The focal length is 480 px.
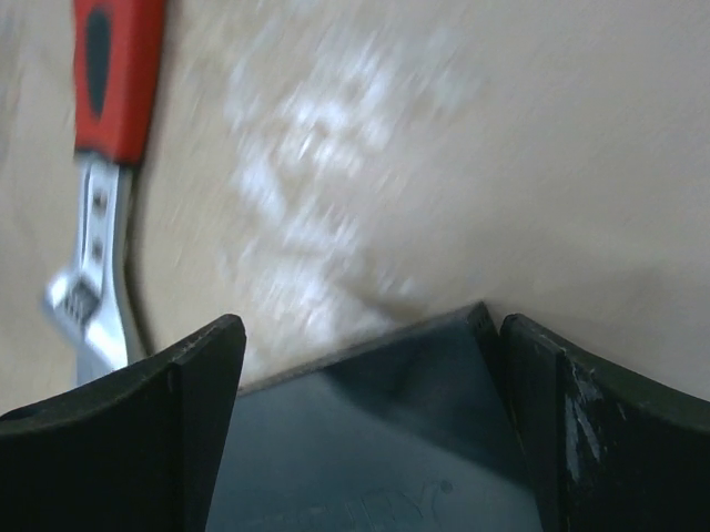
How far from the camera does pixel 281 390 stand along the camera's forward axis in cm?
16.3

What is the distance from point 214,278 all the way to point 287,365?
0.05 meters

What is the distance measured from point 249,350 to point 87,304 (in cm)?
8.1

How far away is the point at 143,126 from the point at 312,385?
4.81 inches

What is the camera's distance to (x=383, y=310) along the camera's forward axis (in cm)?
16.6

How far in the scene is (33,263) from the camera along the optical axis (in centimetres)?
24.6

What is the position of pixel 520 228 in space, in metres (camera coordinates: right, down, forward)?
(0.050, -0.011, 0.142)

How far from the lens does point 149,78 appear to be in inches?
7.36

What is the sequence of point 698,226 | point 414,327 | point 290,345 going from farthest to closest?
point 290,345, point 414,327, point 698,226

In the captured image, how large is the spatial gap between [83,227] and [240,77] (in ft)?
0.32

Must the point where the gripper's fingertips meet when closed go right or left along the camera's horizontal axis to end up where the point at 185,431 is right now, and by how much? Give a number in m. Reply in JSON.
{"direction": "left", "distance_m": 0.041}

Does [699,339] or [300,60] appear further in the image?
[300,60]

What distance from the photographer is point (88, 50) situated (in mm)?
183

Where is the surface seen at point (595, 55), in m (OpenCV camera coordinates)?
(0.064, -0.056, 0.125)

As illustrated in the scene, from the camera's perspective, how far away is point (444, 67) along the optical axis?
14.3 centimetres

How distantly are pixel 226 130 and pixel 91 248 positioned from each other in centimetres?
8.4

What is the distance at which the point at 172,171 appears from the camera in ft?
0.64

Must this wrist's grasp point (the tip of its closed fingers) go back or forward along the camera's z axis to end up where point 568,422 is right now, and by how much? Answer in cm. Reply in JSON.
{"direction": "back", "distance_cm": 5.1}

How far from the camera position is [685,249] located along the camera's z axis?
0.12 metres

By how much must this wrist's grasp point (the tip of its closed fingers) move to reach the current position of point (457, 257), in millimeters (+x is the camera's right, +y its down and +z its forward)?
(28, -31, 4)

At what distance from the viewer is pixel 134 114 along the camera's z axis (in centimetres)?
18.9

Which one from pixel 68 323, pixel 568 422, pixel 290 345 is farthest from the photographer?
pixel 68 323

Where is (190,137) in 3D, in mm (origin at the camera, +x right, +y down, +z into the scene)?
(-63, -49, 189)

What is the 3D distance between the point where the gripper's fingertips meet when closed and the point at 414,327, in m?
0.02

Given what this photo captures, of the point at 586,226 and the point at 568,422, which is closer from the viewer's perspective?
the point at 568,422

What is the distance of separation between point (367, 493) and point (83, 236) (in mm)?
158
